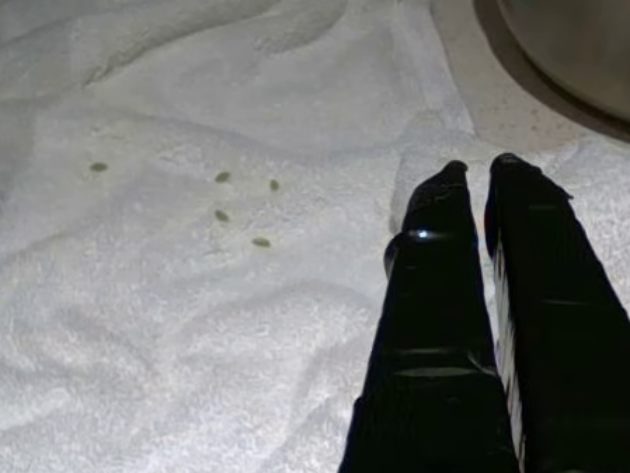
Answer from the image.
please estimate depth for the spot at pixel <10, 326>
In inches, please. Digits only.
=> 15.4
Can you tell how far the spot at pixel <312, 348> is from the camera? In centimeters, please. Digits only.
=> 37.2
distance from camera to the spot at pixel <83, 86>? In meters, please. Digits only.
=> 0.499
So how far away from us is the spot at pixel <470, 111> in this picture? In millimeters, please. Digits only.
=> 486
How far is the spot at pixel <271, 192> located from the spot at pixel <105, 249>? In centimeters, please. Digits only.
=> 7.9
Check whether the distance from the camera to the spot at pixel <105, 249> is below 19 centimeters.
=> no
